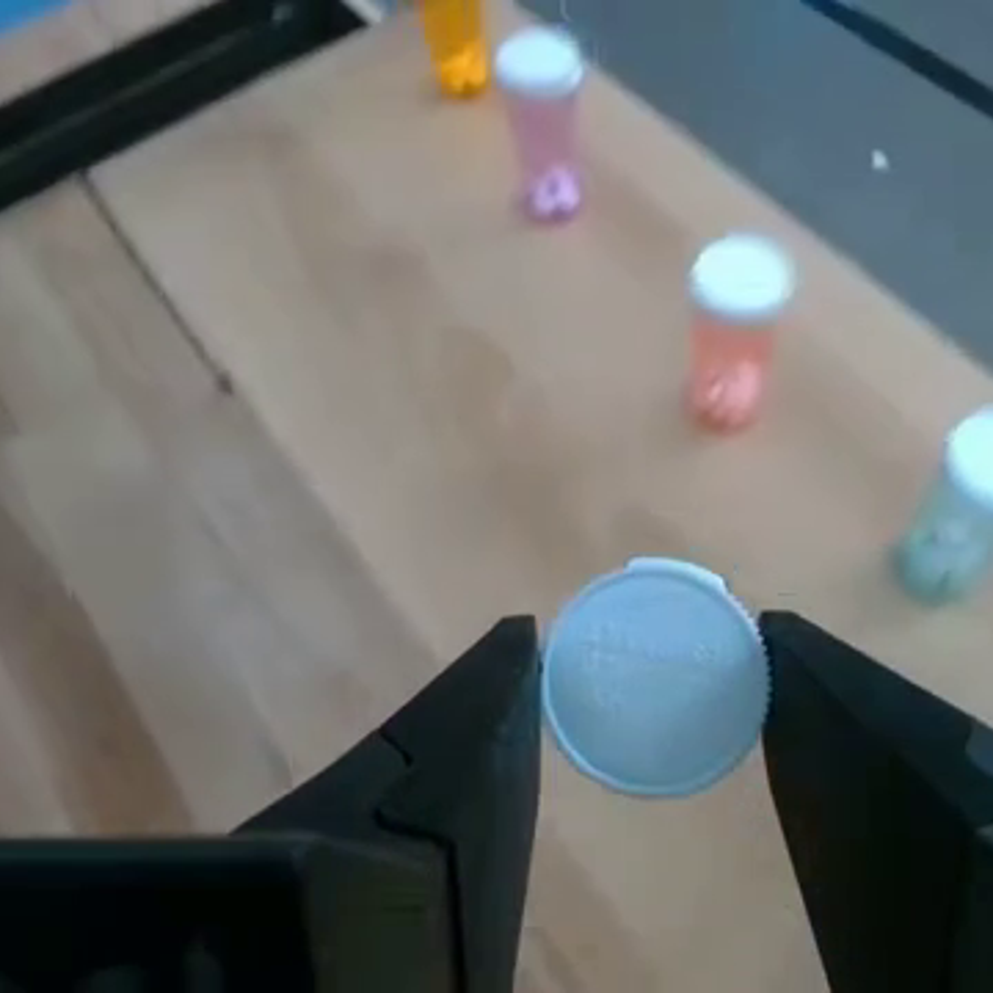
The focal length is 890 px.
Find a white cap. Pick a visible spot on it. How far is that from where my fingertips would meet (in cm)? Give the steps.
Where the fingertips would meet: at (662, 653), depth ≈ 10.9 cm
White cap: at (657, 677), depth ≈ 9.8 cm
Ahead = object depth - fingertip depth = 9.8 - 10.9 = -1.1 cm
Right of the fingertips ≈ -0.2 cm
Down from the fingertips ≈ 0.1 cm
Distance = √(ahead² + right² + down²) = √((-1.1)² + (-0.2)² + 0.1²) = 1.1 cm
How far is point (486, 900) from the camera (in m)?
0.071
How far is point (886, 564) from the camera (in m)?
0.258
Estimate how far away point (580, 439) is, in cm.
28.3
